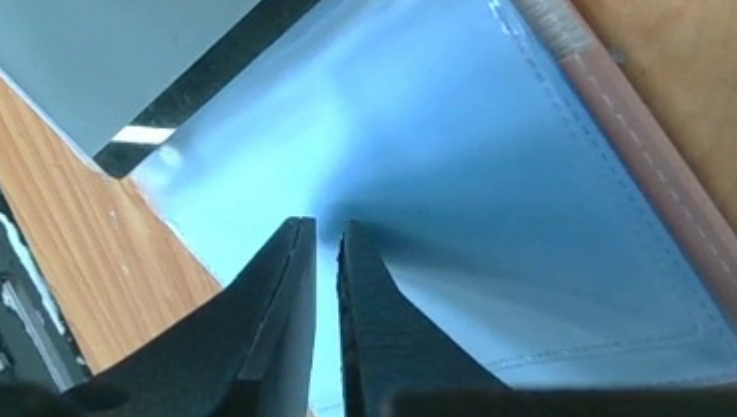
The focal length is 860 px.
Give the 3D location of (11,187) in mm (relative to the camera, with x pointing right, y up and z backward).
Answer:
(-91, 6, -219)

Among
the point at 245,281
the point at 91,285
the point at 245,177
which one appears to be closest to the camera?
the point at 245,281

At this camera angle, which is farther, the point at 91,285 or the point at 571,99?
the point at 91,285

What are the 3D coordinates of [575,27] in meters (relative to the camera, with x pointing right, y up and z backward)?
(0.026, 0.023, -0.109)

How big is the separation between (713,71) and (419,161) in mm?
45

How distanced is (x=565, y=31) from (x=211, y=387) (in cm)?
6.3

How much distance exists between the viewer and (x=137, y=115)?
0.151m

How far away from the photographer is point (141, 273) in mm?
209

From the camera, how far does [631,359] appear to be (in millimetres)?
136

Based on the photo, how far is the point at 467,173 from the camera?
0.129 metres

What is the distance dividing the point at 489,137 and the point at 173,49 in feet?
0.171

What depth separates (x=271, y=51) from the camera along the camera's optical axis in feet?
0.427

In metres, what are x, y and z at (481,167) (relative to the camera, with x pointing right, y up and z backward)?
(0.017, 0.006, -0.127)

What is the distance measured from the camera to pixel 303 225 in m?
0.147

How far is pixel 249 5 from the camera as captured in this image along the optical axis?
0.402 ft

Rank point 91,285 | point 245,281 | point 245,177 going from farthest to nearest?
point 91,285
point 245,177
point 245,281

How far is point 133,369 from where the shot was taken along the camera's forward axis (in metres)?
0.085

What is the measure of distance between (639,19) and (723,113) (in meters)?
0.016

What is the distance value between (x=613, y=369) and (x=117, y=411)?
0.090 metres

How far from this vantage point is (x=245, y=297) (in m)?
0.106

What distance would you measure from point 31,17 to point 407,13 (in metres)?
0.070

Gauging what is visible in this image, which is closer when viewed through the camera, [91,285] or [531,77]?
[531,77]
